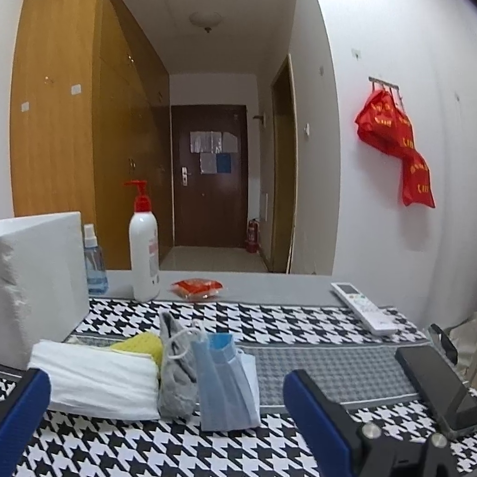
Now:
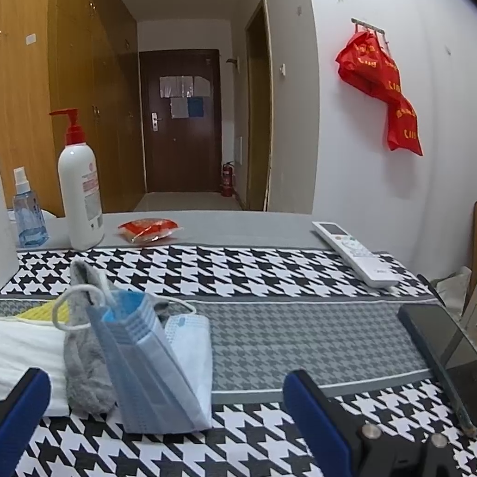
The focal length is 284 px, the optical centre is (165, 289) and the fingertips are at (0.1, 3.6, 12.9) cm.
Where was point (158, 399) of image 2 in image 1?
[233, 401]
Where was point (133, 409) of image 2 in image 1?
[210, 413]
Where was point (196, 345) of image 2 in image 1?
[251, 373]
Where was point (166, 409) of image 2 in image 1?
[237, 409]
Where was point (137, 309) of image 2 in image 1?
[228, 343]
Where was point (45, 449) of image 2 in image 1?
[141, 443]
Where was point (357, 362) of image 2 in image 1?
[360, 388]
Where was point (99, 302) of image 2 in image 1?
[200, 339]
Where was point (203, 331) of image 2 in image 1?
[253, 365]
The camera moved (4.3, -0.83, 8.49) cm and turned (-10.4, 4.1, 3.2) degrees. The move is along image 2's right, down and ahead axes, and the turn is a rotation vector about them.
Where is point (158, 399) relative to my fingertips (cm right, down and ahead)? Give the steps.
Match in image 1: (233, 401)
Lens distortion: too large to triangulate
Estimated depth ~ 13.0 cm
Right of the camera ~ -0.4 cm
Down from the camera ~ 5.3 cm
Offset = (right, down, depth) - fingertips = (-0.4, 5.3, 13.0) - (0.1, 3.6, 12.9) = (-0.5, 1.7, 0.1) cm
Between the fingers? maybe
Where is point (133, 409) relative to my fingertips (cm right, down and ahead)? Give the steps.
Match in image 1: (210, 413)
Lens distortion: too large to triangulate
Estimated depth ~ 14.1 cm
Right of the camera ~ -1.7 cm
Down from the camera ~ 6.4 cm
Offset = (right, down, depth) - fingertips = (-1.7, 6.4, 14.1) - (0.1, 3.6, 12.9) = (-1.8, 2.8, 1.2) cm
Between the fingers? no
